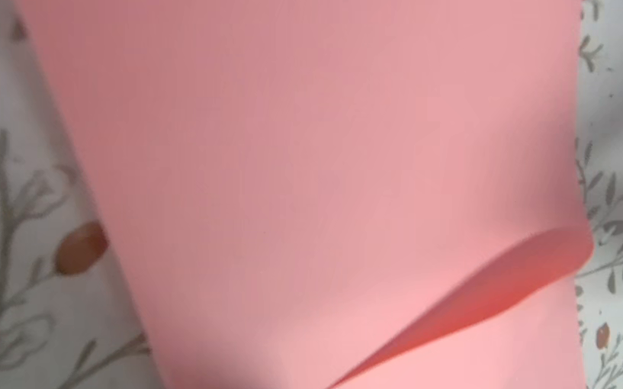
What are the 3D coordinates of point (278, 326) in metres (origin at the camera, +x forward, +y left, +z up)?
(0.089, 0.006, -0.021)

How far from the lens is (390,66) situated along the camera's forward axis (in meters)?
0.084

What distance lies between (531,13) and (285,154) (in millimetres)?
55

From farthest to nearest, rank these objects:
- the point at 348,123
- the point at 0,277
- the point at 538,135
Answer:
the point at 538,135 > the point at 348,123 > the point at 0,277

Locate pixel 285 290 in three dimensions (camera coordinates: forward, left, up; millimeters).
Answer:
(87, 5, -15)

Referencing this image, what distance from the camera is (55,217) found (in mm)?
64

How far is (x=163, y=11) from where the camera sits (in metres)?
0.063

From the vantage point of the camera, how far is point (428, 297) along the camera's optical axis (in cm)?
10.7

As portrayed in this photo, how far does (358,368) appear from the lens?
10.3 centimetres

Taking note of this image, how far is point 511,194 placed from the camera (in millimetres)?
111

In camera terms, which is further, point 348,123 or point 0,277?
point 348,123

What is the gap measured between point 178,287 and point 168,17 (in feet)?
0.118

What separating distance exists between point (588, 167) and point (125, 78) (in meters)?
0.108

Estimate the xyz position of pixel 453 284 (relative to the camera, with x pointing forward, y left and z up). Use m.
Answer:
(0.110, -0.029, -0.018)

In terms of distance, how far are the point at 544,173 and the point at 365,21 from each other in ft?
0.195

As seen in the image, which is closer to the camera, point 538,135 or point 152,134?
point 152,134

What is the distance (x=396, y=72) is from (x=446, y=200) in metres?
0.028

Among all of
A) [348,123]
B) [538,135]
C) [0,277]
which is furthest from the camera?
[538,135]

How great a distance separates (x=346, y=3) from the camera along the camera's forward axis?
0.250 feet

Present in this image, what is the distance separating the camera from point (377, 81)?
0.083 m

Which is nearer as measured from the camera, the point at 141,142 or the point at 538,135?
the point at 141,142

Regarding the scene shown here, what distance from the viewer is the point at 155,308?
75 millimetres
